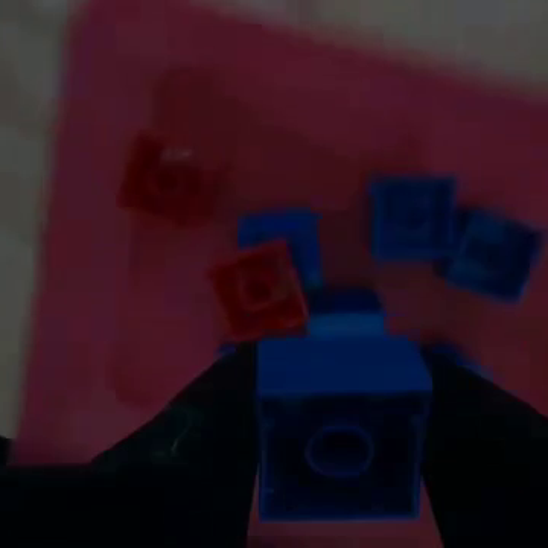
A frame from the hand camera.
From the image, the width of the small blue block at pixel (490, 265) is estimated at 3 centimeters.
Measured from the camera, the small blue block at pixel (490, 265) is 20 centimeters away.
